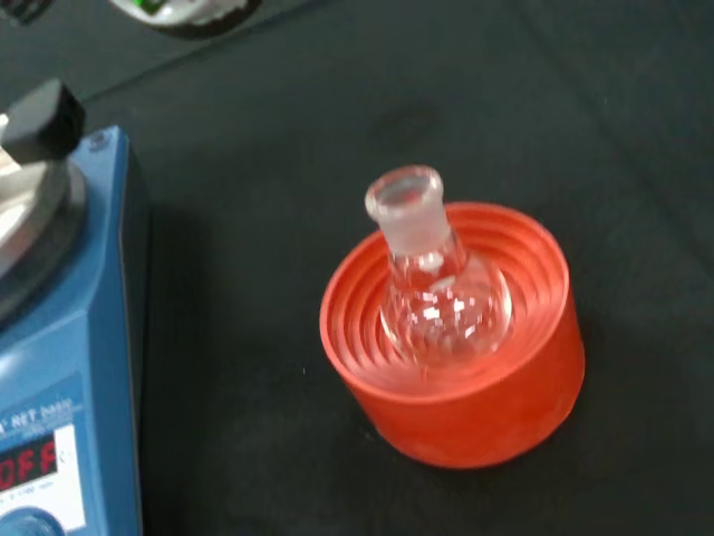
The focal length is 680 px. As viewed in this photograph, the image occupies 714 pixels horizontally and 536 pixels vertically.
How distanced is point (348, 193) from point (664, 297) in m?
0.17

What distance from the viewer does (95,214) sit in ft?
1.13

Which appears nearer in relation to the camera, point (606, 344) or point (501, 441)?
point (501, 441)

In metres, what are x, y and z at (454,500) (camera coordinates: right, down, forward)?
(0.035, 0.087, 0.256)

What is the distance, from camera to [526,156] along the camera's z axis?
0.35m

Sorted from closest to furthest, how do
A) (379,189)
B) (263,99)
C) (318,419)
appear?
(379,189) < (318,419) < (263,99)

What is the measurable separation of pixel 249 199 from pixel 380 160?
0.08 m

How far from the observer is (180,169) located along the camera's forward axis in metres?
0.45

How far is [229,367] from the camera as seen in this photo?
12.99 inches

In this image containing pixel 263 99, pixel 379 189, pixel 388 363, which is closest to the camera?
pixel 379 189

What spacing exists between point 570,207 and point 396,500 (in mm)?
158

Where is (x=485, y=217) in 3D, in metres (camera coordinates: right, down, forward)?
(0.050, -0.021, 0.273)

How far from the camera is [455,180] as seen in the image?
1.177ft

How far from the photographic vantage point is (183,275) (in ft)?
1.25

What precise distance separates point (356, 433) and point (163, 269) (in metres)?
0.17

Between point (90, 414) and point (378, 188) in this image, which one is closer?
point (378, 188)

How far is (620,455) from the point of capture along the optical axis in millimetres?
247

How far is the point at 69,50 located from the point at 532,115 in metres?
0.44

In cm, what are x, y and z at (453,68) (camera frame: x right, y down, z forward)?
(5.7, -12.3, 41.9)

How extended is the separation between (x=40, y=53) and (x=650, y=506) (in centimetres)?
61.7

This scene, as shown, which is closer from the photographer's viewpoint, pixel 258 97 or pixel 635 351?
pixel 635 351

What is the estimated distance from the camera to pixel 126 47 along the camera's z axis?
576 mm

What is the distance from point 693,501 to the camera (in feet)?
0.76
